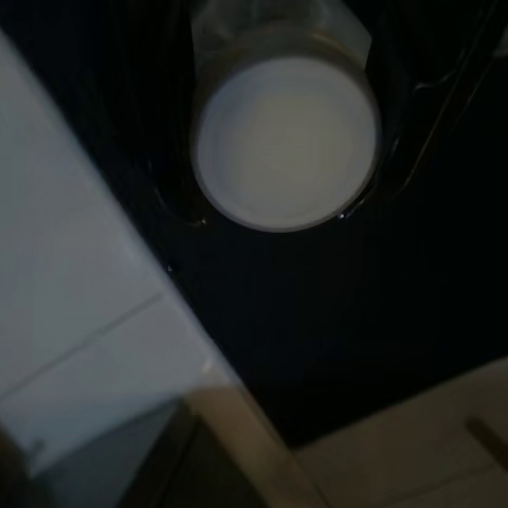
Estimate depth: the white lid. [centimetres]

7.4

Wider than 7 cm? I mean the white lid.

No

